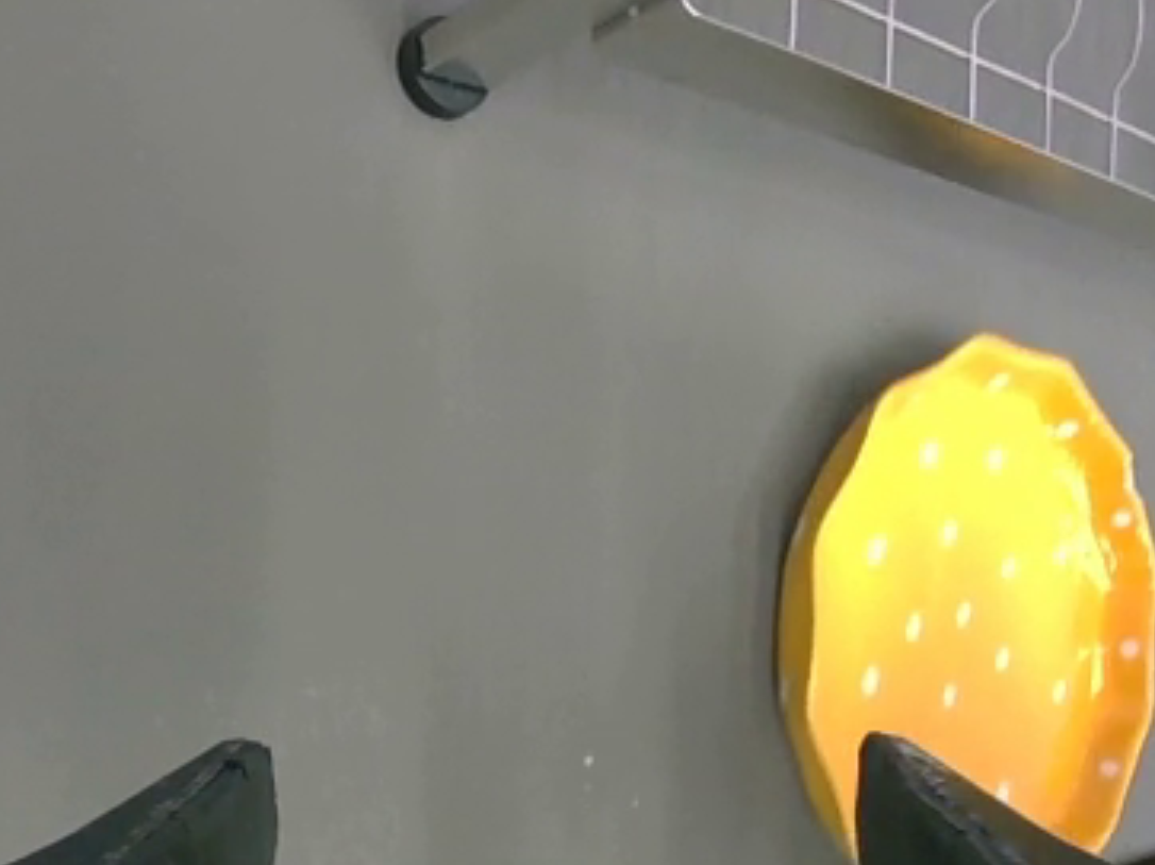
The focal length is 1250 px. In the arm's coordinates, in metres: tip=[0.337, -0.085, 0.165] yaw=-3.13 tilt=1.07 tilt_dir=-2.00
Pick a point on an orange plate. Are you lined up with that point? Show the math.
Orange plate: pixel (971, 569)
Where the gripper would land, going straight down: (147, 720)
Offset right in the picture: about 0.278 m
Offset up in the picture: about 0.043 m
Picture right, in the arm's axes = (cos(yaw), sin(yaw)) = (cos(-3.13), sin(-3.13)) = (-1.000, -0.012)
Picture up, in the arm's axes = (-sin(yaw), cos(yaw)) = (0.012, -1.000)
Move = offset right * picture right + offset up * picture up = 0.278 * (-1.000, -0.012) + 0.043 * (0.012, -1.000) = (-0.277, -0.046) m
Goal = tip + move = (0.337, -0.085) + (-0.277, -0.046) = (0.060, -0.131) m
Distance to move = sqrt((-0.277)^2 + (-0.046)^2) = 0.281 m
Lined up (within 0.02 m)? 0.281 >= 0.02, so no
